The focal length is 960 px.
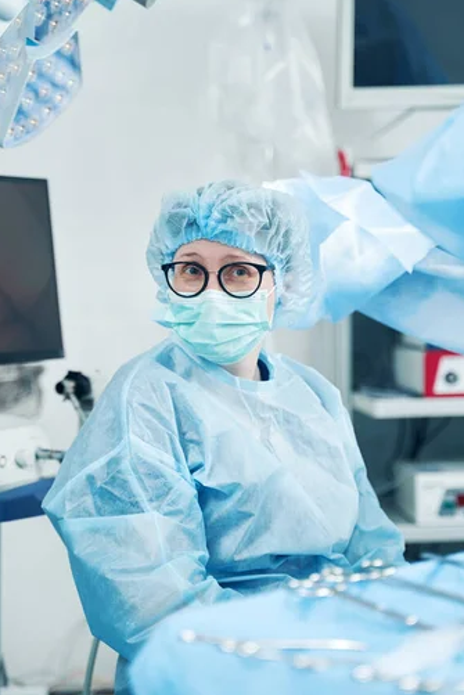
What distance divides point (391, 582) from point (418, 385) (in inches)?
66.5

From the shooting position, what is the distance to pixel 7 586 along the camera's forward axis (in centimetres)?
272

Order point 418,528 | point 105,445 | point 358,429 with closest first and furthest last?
point 105,445
point 418,528
point 358,429

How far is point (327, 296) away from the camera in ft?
4.85

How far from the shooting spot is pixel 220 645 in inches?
23.4

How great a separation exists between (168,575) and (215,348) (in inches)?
15.5

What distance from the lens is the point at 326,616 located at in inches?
26.2

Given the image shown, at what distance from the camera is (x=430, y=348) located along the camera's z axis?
238 cm

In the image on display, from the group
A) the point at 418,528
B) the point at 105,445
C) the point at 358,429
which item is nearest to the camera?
the point at 105,445

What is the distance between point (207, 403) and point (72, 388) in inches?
27.0

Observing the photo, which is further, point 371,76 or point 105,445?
point 371,76

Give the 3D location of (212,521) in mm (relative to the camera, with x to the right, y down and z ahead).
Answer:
(-27, 245, 1354)

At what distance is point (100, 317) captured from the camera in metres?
2.72

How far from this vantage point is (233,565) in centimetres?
135

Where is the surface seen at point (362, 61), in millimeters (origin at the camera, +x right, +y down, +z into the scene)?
(334, -735, 2473)

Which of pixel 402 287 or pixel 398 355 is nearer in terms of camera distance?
pixel 402 287

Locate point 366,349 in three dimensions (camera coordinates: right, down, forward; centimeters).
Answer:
(39, 1, 281)

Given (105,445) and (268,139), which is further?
(268,139)

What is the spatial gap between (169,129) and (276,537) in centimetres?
166

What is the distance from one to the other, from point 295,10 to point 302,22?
0.06m

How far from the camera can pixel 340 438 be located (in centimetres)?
153

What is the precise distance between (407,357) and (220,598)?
142 cm

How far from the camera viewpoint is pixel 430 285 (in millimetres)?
1371
